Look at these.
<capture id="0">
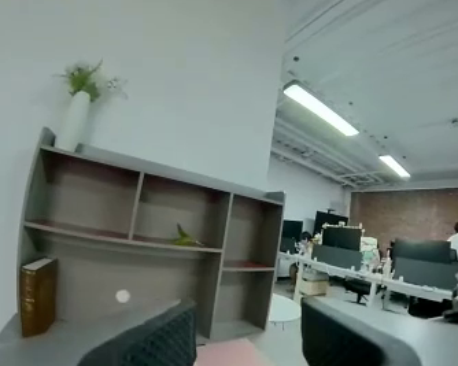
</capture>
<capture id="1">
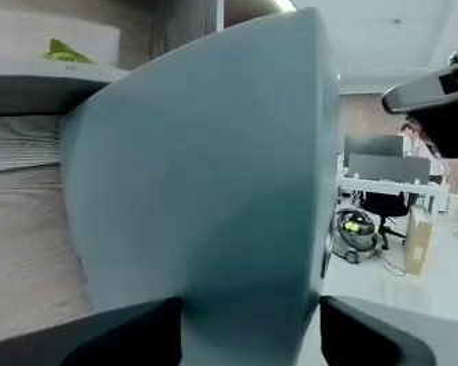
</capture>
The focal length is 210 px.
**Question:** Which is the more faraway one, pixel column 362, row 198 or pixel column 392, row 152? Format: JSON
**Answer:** {"value": "pixel column 362, row 198"}

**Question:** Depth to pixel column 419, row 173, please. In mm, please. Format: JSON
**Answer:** {"value_mm": 1483}

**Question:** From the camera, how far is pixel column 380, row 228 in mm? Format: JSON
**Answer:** {"value_mm": 1879}

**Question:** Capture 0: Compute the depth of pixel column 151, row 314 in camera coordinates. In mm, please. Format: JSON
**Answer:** {"value_mm": 83}

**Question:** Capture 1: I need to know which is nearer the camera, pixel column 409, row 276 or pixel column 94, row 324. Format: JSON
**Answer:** {"value": "pixel column 94, row 324"}

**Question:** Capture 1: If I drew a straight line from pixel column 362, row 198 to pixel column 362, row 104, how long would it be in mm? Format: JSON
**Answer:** {"value_mm": 3134}

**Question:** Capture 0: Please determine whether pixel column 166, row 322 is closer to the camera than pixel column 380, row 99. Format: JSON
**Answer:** {"value": true}

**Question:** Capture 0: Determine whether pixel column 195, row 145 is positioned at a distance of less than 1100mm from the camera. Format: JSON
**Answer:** {"value": true}

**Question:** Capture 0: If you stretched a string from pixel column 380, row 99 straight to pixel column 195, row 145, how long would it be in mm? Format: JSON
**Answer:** {"value_mm": 2468}

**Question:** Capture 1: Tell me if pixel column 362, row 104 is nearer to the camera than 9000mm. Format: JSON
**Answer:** {"value": true}

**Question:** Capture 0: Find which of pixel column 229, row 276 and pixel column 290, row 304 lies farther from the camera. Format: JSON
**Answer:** {"value": "pixel column 290, row 304"}

